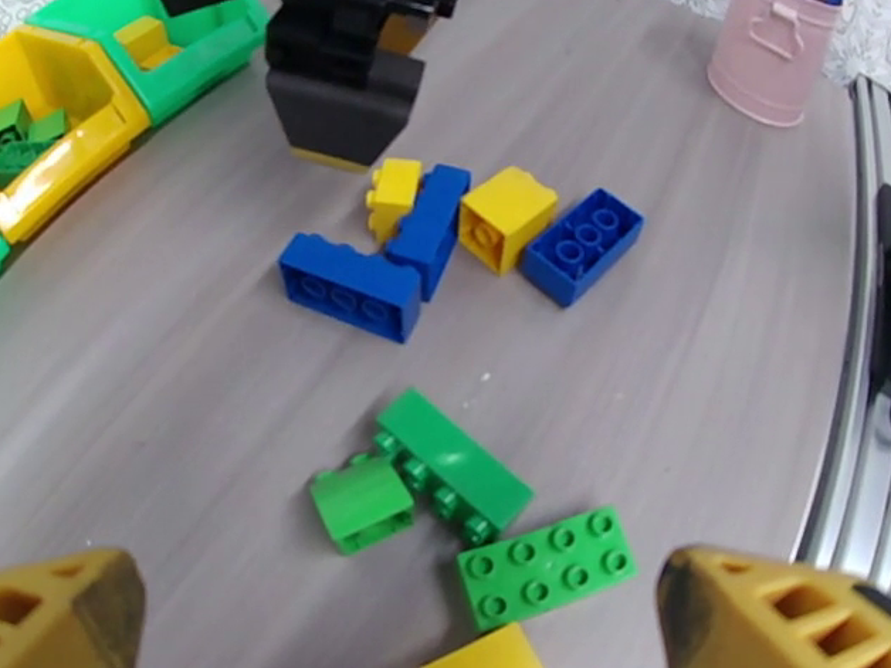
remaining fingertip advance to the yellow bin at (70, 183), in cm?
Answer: The yellow bin at (70, 183): 25.6 centimetres.
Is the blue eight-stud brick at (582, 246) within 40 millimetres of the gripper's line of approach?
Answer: No
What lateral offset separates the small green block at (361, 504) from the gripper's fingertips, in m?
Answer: It comes to 0.011 metres left.
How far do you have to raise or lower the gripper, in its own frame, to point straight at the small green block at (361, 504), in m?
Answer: Shift 0.074 metres down.
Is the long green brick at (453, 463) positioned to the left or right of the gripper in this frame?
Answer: Going by the photo, right.
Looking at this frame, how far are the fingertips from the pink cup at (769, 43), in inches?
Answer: The pink cup at (769, 43) is 16.6 inches away.
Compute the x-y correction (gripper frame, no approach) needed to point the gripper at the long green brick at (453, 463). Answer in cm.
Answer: Shift 2.3 centimetres right and 6.3 centimetres down.
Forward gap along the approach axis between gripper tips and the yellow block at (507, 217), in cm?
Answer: Still 20.7 centimetres.
